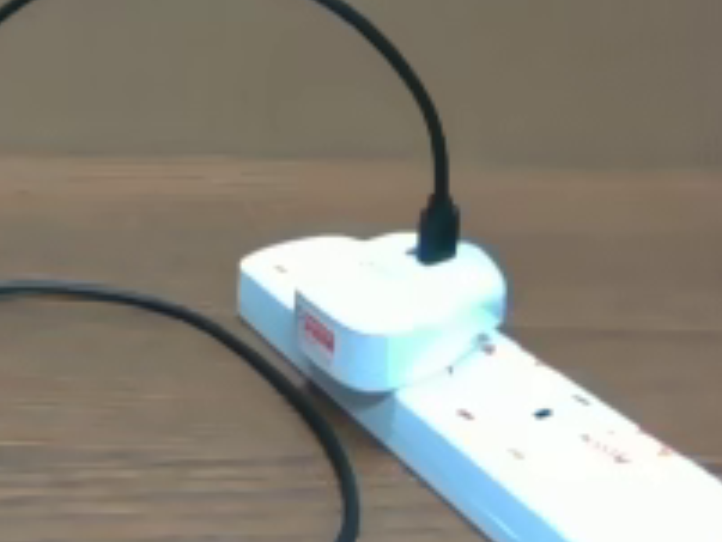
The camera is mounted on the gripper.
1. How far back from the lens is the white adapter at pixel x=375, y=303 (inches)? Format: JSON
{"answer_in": 15.7}
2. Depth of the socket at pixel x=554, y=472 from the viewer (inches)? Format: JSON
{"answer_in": 14.9}
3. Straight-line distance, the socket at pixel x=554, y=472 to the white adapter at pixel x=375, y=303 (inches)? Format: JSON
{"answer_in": 2.9}
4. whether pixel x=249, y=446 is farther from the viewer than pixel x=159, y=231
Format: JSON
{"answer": false}
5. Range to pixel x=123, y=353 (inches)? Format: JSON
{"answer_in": 17.8}
